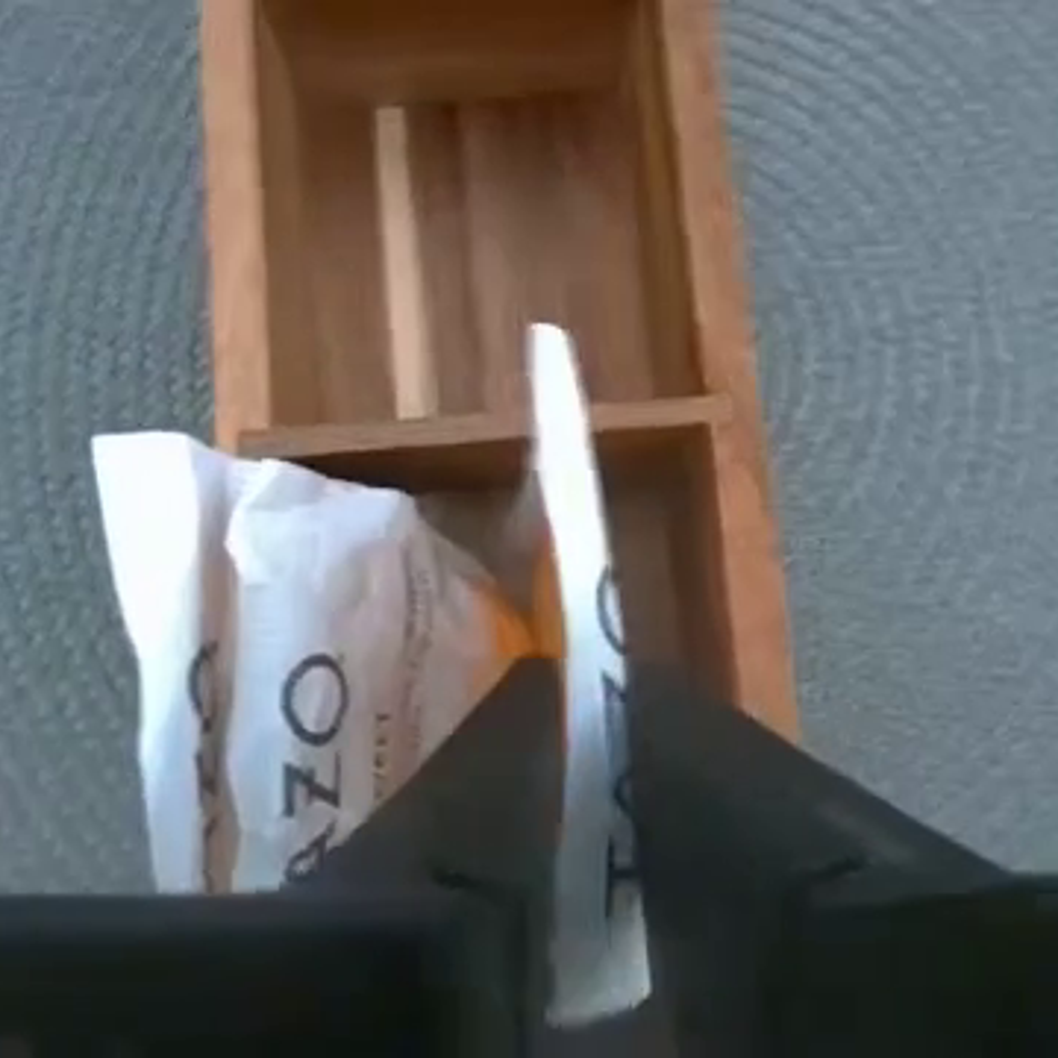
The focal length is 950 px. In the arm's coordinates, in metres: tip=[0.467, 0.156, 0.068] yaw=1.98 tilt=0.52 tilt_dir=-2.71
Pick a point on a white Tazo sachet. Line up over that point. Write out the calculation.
White Tazo sachet: pixel (580, 636)
Going straight down, the gripper lands at: (567, 692)
Error right in the picture ≈ -0.003 m
Error up in the picture ≈ 0.007 m
Picture right, in the arm's axes = (cos(yaw), sin(yaw)) = (cos(1.98), sin(1.98)) = (-0.398, 0.917)
Picture up, in the arm's axes = (-sin(yaw), cos(yaw)) = (-0.917, -0.398)
Move = error right · picture right + error up · picture up = -0.003 · (-0.398, 0.917) + 0.007 · (-0.917, -0.398) = (-0.005, -0.006) m
Target = tip + move = (0.467, 0.156) + (-0.005, -0.006) = (0.462, 0.150) m
Length of the move = √((-0.005)² + (-0.006)²) = 0.008 m
Lined up already (within 0.02 m)? 0.008 < 0.02, so yes
